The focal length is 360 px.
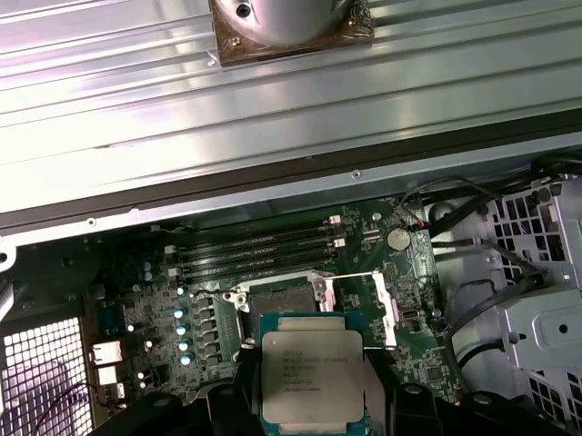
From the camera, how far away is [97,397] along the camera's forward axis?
29.2cm

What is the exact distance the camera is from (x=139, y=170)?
0.37 metres

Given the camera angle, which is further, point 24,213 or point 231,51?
point 231,51

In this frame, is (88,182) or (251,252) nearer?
(251,252)

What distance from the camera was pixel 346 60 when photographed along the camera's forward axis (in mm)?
368

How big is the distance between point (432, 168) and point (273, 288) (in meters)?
0.19

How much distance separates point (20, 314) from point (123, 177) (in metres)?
0.18

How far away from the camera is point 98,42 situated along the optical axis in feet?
1.24

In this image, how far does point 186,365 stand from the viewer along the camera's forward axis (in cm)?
32.1

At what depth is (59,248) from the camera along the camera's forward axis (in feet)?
0.77

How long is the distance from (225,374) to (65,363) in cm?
12.6

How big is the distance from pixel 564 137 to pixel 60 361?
35.2cm

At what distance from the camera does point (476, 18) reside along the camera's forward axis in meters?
0.36

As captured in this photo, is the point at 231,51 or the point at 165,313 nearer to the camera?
the point at 165,313

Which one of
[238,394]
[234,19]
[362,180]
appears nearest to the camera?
[238,394]

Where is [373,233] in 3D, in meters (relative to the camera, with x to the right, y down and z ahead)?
(0.075, 0.010, 0.328)

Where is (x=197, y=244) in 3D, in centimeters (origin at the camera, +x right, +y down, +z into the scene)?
(-8.5, 2.0, 32.8)

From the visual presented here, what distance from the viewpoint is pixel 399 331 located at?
0.32 m

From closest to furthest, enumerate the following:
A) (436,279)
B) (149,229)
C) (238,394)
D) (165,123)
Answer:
(238,394)
(149,229)
(436,279)
(165,123)

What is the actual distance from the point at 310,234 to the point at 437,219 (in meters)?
0.12

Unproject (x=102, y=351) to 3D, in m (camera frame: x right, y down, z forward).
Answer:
(-0.156, 0.107, 0.294)

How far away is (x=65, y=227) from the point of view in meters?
0.18

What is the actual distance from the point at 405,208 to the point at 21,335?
0.30m
